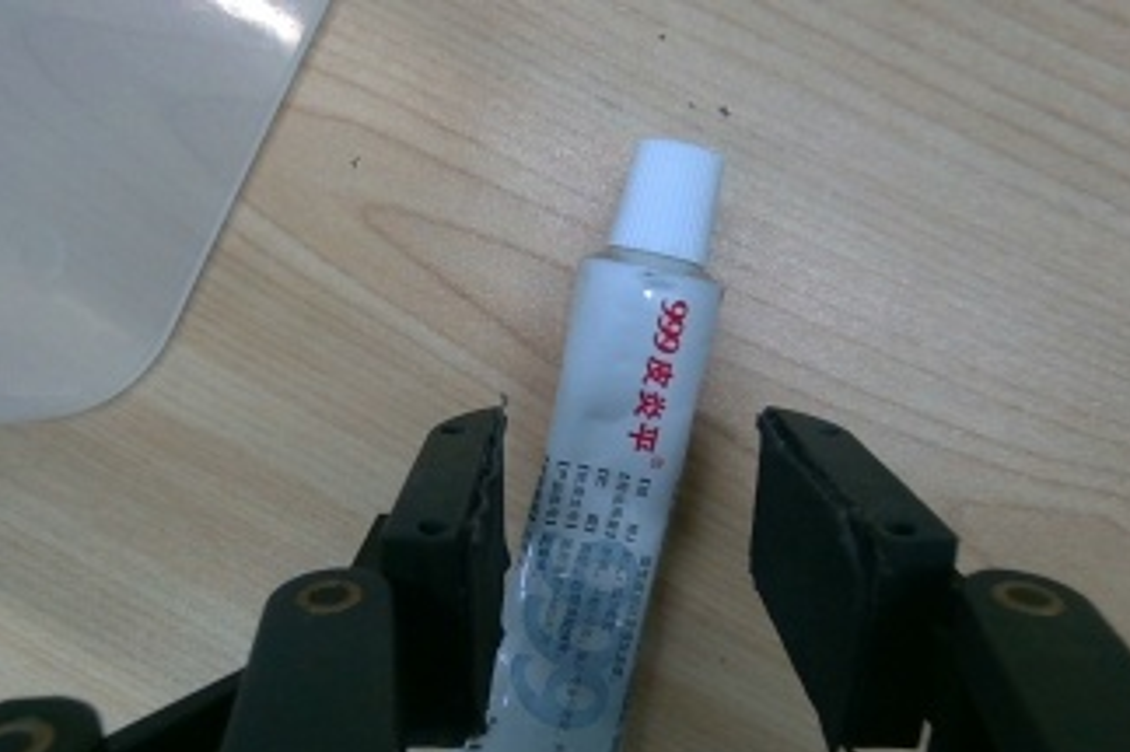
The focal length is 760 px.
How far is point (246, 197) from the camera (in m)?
0.129
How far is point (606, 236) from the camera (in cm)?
12.6
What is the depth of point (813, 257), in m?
0.125
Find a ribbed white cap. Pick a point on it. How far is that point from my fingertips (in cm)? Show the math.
Where the fingertips would meet: pixel (629, 463), depth ≈ 11.2 cm
Ribbed white cap: pixel (666, 218), depth ≈ 11.2 cm
Ahead = object depth − fingertip depth = 11.2 − 11.2 = 0.0 cm
Right of the fingertips ≈ 0.6 cm
Down from the fingertips ≈ -3.6 cm
Total distance = √(ahead² + right² + down²) = √(0.0² + 0.6² + (-3.6)²) = 3.6 cm
